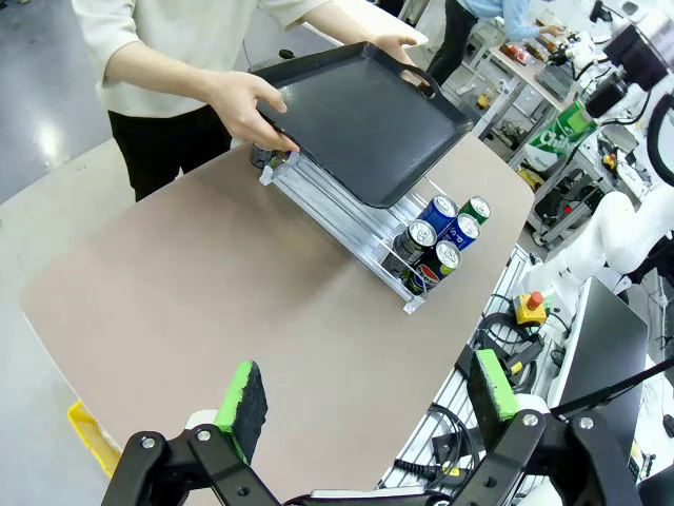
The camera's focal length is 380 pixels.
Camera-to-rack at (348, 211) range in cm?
74.2
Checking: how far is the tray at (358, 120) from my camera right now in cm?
61.1
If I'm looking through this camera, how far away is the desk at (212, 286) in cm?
57.2
